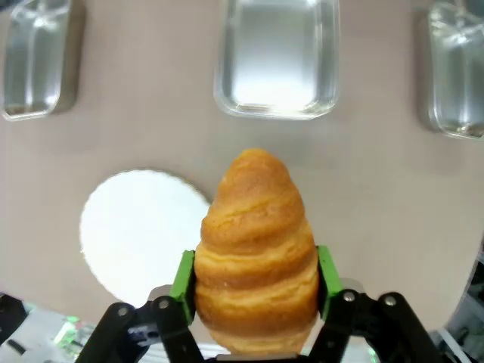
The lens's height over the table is 34.4 centimeters.
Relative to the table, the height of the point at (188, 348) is 27.5 centimeters.
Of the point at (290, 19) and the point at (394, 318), the point at (290, 19) is lower.
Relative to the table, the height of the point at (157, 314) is 25.8 centimeters.
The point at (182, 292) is 24.2 centimeters above the table.
